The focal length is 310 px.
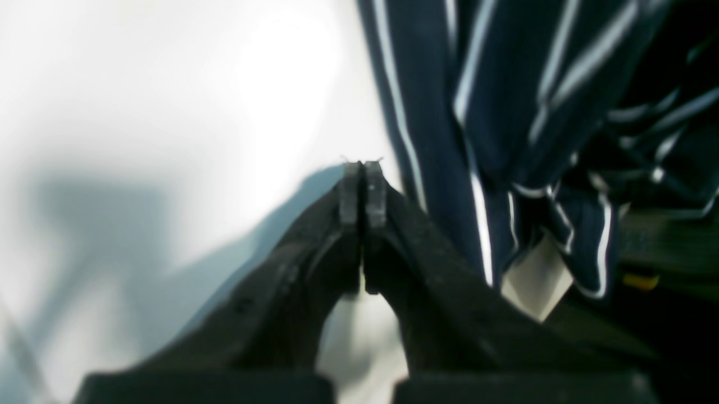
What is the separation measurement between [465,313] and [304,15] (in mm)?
109

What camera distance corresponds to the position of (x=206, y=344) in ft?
0.175

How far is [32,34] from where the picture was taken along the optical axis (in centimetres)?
6.7

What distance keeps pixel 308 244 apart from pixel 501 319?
0.047 meters

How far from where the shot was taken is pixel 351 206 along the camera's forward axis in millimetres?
92

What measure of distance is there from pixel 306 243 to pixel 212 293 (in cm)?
3.9

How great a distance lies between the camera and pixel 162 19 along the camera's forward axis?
3.22 inches

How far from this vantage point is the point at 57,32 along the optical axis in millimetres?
70

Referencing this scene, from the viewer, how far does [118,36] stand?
0.077 meters

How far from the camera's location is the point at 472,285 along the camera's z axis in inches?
2.52

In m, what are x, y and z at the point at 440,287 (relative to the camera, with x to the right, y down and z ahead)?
(0.016, 0.017, 0.064)

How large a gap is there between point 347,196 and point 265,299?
0.135 ft

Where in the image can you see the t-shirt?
[505,111]

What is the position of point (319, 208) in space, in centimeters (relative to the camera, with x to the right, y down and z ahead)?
(-1.4, 0.1, 9.4)

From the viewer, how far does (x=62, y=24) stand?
0.070 m
